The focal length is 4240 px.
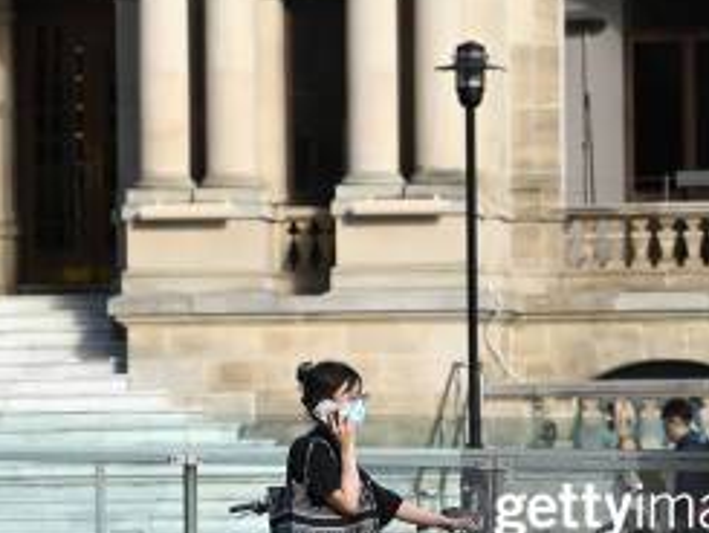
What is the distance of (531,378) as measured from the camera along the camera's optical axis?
41.7 meters

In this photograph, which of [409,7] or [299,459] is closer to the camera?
[299,459]

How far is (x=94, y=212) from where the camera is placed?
4470cm

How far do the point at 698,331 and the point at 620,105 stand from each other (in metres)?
3.47

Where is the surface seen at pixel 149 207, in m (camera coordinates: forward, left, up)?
(41.28, 2.00, 0.58)

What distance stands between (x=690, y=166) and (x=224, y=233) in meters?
5.65

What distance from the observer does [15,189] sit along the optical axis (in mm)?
44573

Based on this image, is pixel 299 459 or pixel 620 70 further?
pixel 620 70

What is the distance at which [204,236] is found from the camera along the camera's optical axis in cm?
4118

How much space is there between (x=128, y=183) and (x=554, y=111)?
4446mm

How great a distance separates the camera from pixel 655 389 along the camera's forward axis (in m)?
39.1

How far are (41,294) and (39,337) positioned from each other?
6.13 ft

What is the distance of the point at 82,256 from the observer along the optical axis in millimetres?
44757

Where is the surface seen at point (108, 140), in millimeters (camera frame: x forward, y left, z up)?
(44687, 2591, 1326)

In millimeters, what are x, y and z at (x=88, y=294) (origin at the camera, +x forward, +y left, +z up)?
(43595, 2738, -282)

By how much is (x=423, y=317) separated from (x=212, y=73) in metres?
3.18

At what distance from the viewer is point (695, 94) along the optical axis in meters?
44.1

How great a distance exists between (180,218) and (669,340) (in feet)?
16.2

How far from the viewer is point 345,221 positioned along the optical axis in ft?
134

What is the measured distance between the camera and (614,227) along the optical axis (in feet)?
139

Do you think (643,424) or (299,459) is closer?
(299,459)
